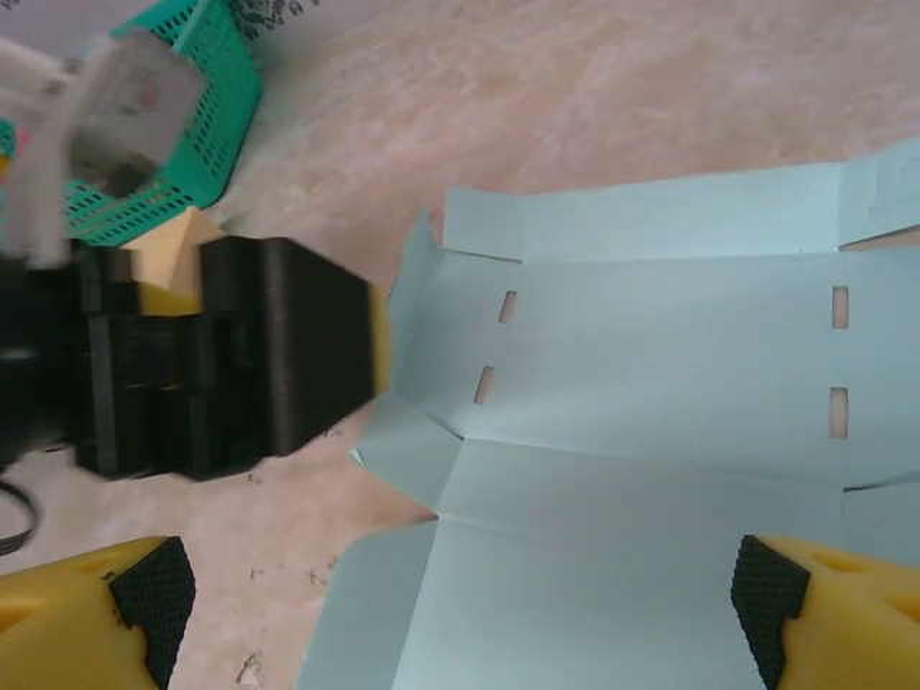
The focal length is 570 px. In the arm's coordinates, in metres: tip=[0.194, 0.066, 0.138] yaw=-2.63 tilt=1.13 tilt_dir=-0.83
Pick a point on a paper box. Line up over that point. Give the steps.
Paper box: pixel (692, 396)
Where the gripper would land: (630, 660)
Offset right in the picture ≈ 0.041 m
Offset up in the picture ≈ 0.092 m
Picture right, in the arm's axes = (cos(yaw), sin(yaw)) = (cos(-2.63), sin(-2.63)) = (-0.872, -0.490)
Picture up, in the arm's axes = (-sin(yaw), cos(yaw)) = (0.490, -0.872)
Move = offset right * picture right + offset up * picture up = 0.041 * (-0.872, -0.490) + 0.092 * (0.490, -0.872) = (0.009, -0.100) m
New position = tip + move = (0.194, 0.066) + (0.009, -0.100) = (0.203, -0.034) m
Distance to move = sqrt(0.009^2 + (-0.100)^2) = 0.100 m
Lined up already (within 0.02 m)? 0.100 >= 0.02, so no
